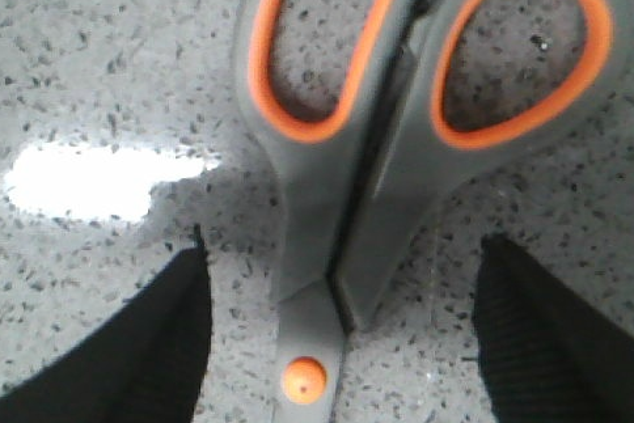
Question: Robot, how far forward along the tool axis is the scissors near (356,197) from your fingertips? Use a full sentence.
Answer: The axial distance from the jaws to the scissors near (356,197) is 2.6 centimetres.

Question: What vertical offset, in the gripper frame, lies between the scissors near (356,197) and the gripper's approach axis? Use a full sentence.
Answer: Relative to where the jaws point in the wrist view, the scissors near (356,197) are 0.6 centimetres up.

